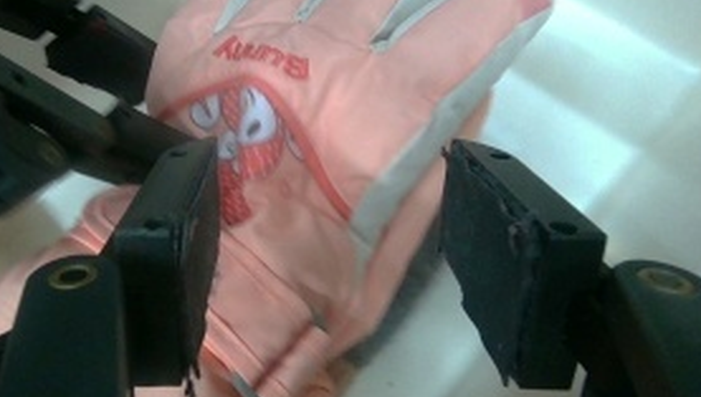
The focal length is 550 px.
Given the spot at pixel (661, 190) and the glove at (337, 69), return the one farther from the camera. Tell me briefly. Answer: That's the spot at pixel (661, 190).
Could you estimate how far the spot at pixel (441, 337) is from the camera? Tell me briefly. Answer: Estimated at 9.3 inches.
What's the z-distance of the spot at pixel (188, 299) from the camera? Tell me briefly. Answer: Roughly 2.9 inches.
